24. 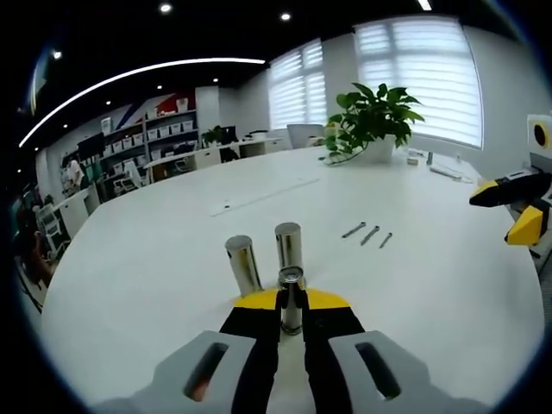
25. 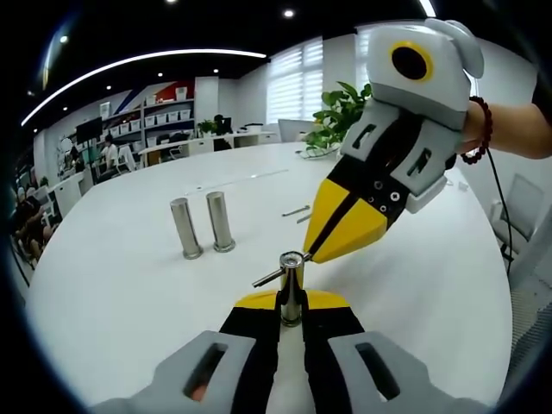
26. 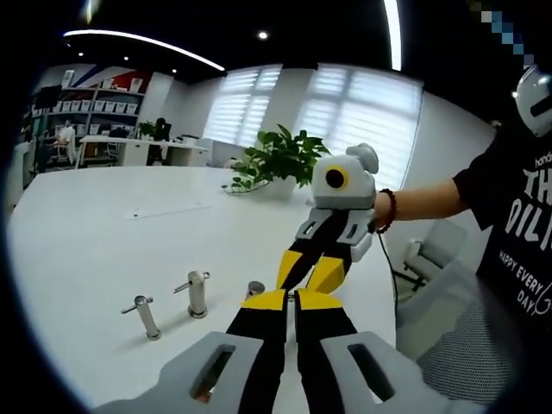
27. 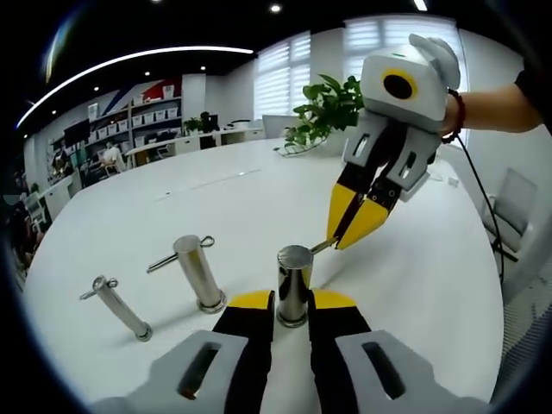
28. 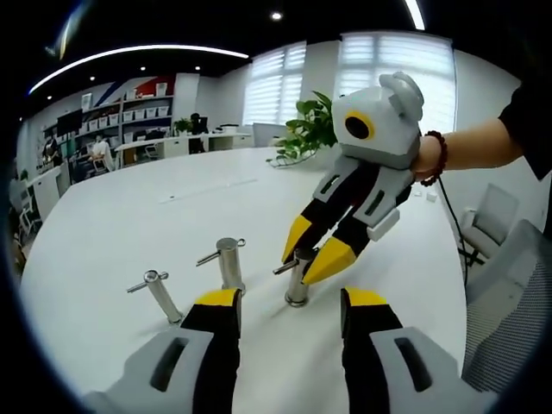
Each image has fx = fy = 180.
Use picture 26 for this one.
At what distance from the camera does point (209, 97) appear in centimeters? Roughly 388.4 cm from the viewpoint.
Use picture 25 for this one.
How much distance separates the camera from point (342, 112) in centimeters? I'd estimate 66.6 cm.
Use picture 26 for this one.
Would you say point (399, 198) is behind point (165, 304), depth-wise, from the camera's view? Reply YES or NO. YES
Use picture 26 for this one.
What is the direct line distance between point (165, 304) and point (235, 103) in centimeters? Roughly 420.1 cm in a straight line.
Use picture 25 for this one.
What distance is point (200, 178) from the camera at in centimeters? 45.6 cm from the camera.
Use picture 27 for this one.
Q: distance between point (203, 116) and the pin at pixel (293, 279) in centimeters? ~396.8 cm
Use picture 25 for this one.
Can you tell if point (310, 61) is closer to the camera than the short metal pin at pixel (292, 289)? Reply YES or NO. NO
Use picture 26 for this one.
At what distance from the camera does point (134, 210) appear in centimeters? 35.1 cm, roughly.
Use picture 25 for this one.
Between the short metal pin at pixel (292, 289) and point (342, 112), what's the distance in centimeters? approx 76.3 cm
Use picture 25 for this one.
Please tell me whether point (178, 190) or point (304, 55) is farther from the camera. That would be point (304, 55).
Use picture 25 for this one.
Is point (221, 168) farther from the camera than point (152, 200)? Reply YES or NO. YES
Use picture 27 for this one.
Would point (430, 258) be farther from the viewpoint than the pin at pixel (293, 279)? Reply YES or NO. YES
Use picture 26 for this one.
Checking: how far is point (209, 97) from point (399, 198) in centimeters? approx 521.5 cm
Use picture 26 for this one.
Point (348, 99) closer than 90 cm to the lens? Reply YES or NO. NO
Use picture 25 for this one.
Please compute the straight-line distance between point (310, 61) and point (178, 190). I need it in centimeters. That's roughly 373.1 cm.
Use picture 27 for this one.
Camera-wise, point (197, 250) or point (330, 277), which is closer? Point (197, 250), by the look of it.
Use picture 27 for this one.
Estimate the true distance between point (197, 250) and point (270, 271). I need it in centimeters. About 8.6 cm apart.
